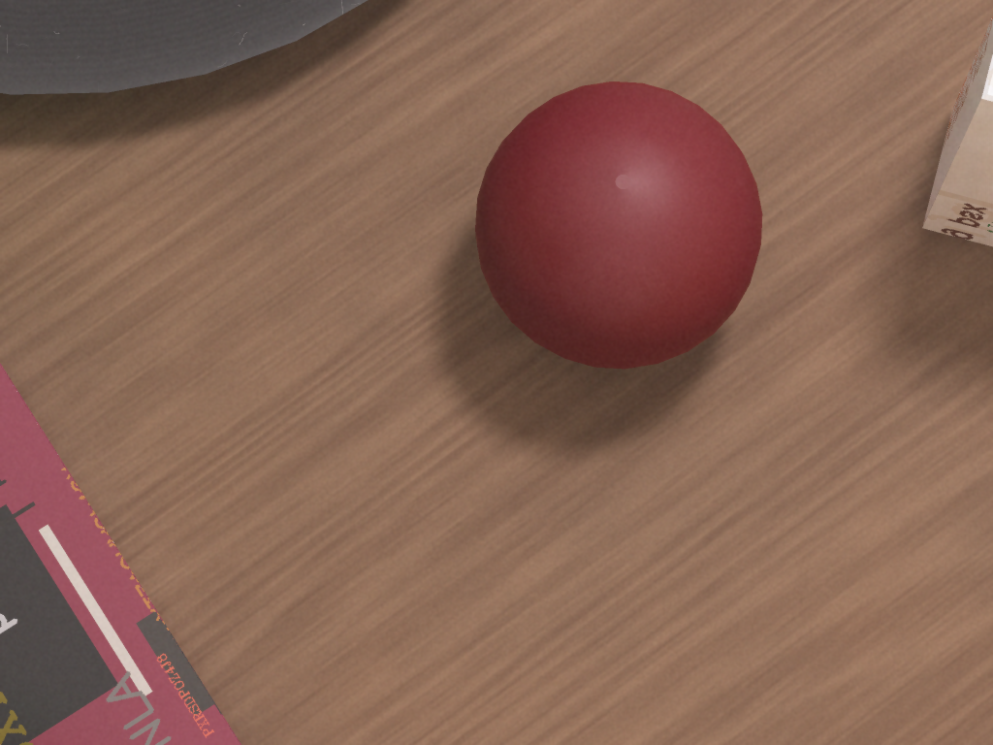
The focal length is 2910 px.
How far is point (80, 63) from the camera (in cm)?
59.7
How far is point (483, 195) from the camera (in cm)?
56.9
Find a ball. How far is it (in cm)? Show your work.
Pixel: (618, 225)
Endpoints: (618, 81), (618, 368)
Apparent size = 368 - 81 = 287 px
Actual size ≈ 5.6 cm
Depth = focal length × actual size / apparent size = 2910 × 5.6 / 287 = 56.8 cm
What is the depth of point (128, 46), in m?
0.599
